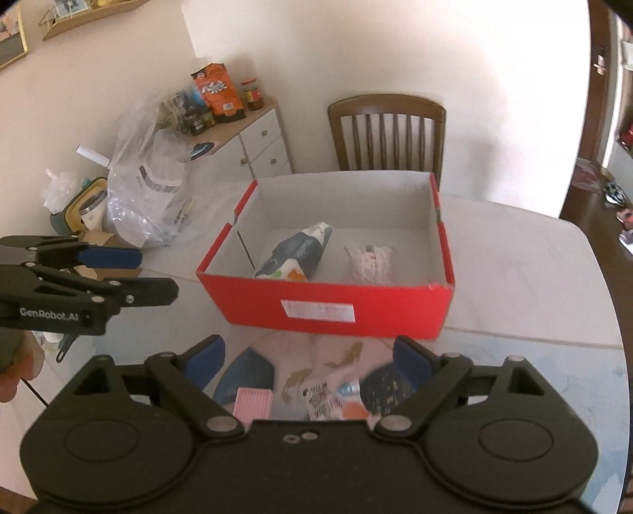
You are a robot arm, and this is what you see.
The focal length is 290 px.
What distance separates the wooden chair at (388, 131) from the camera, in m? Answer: 1.051 metres
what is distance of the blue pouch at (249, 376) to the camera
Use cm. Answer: 34.5 centimetres
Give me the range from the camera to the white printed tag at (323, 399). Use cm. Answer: 29.3 centimetres
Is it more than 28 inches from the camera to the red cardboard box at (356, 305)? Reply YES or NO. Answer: NO
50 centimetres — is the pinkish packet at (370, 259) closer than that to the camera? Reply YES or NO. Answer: YES
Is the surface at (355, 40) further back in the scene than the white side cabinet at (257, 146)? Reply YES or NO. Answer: NO
